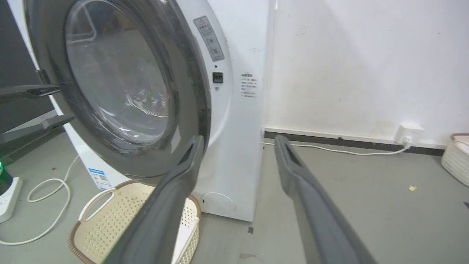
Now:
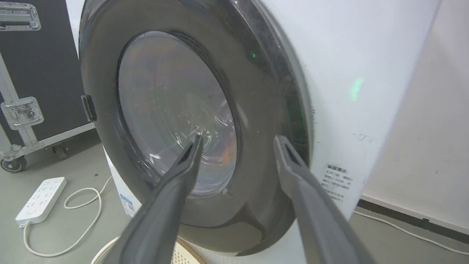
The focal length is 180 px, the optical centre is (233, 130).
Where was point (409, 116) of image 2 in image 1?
[315, 61]
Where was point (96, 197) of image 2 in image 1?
[62, 185]
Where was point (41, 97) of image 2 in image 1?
out of view
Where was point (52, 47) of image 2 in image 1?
out of view
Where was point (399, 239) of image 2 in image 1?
[325, 155]
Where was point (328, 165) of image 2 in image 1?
[242, 74]
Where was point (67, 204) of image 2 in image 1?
[31, 198]
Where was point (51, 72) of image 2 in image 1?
out of view
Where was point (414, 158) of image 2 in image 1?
[324, 93]
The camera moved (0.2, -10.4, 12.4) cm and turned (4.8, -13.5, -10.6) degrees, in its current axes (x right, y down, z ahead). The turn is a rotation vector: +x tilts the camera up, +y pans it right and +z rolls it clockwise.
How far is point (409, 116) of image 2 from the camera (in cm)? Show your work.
Same point in image 1: (315, 61)
Lens distortion: too large to triangulate
Depth ≈ 54.9 cm
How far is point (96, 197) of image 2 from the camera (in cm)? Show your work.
Same point in image 1: (62, 185)
Lens distortion: too large to triangulate
Depth ≈ 75.0 cm
